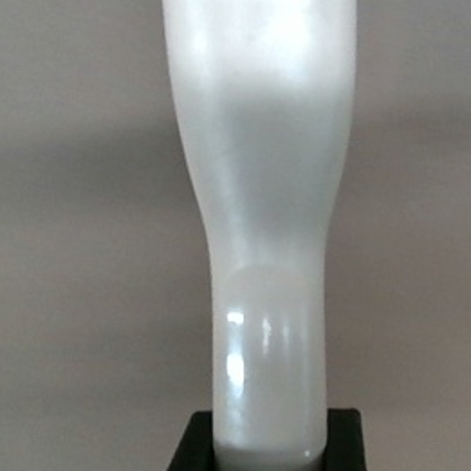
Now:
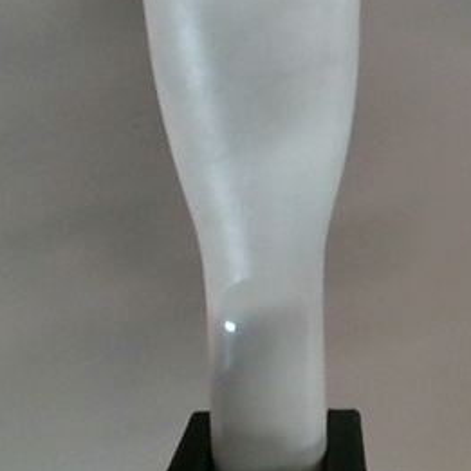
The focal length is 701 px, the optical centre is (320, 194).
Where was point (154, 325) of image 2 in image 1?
[11, 420]
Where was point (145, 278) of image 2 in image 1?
[10, 366]
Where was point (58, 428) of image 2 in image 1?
out of view
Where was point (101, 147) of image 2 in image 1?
out of view
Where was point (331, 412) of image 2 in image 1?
on the gripper
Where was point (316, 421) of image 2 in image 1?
moved
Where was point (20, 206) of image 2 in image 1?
out of view
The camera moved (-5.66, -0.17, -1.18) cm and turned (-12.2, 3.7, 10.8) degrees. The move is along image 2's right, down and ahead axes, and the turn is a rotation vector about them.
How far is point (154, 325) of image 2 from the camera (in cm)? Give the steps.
Match in image 1: (11, 420)
Lens distortion: small
Without the rotation = (11, 420) rotated by (12.2, -3.7, -10.8) degrees = (7, 324)
Disparity in x = 7 - 154 = -147 px
Pixels from centre = 7 - 320 = -313 px
Depth = (focal length * move right - pixels from centre * move ahead) / disparity = (701 * (-5.66) - (-313) * (-1.18)) / (-147) = (-3967.66 - 369.34) / (-147) = -4337 / (-147) = 29.5 cm
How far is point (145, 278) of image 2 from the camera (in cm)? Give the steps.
Match in image 1: (10, 366)
Lens distortion: small
Without the rotation = (10, 366) rotated by (12.2, -3.7, -10.8) degrees = (-9, 275)
Disparity in x = -9 - 145 = -154 px
Pixels from centre = -9 - 320 = -329 px
Depth = (focal length * move right - pixels from centre * move ahead) / disparity = (701 * (-5.66) - (-329) * (-1.18)) / (-154) = (-3967.66 - 388.22) / (-154) = -4355.88 / (-154) = 28.3 cm
